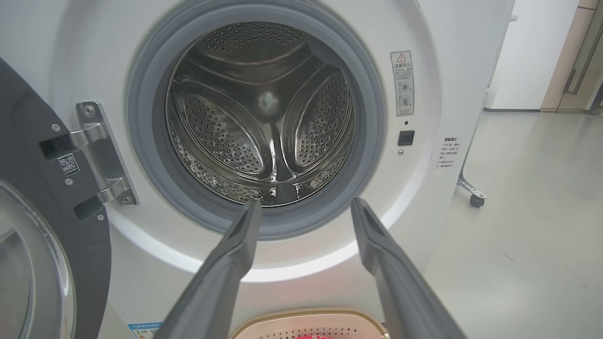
> distance camera pixel (361, 78)
[A] 26.6 centimeters
[B] 70.6 centimeters
[C] 43.4 centimeters
[D] 16.4 centimeters
[A] 26.6 centimeters
> From where this photo was taken, how far away is pixel (208, 212)?
[A] 32.8 centimeters
[B] 51.5 centimeters
[A] 32.8 centimeters
> Depth to pixel (324, 196), please.
[A] 78.0 centimeters
[B] 164.1 centimeters
[C] 17.6 centimeters
[D] 37.1 centimeters
[D] 37.1 centimeters
> Say the depth of pixel (474, 84).
[A] 27.4 centimeters
[B] 16.7 centimeters
[C] 10.1 centimeters
[A] 27.4 centimeters
> distance from camera to pixel (501, 309)?
[A] 54.4 centimeters
[B] 28.2 centimeters
[A] 54.4 centimeters
> Pixel (315, 308) and pixel (539, 86): which one is nearer to the camera?
[A] pixel (539, 86)
[B] pixel (315, 308)
[B] pixel (315, 308)
> Distance from pixel (208, 212) to pixel (324, 196)?
[A] 9.4 centimeters
[B] 17.5 centimeters
[B] 17.5 centimeters
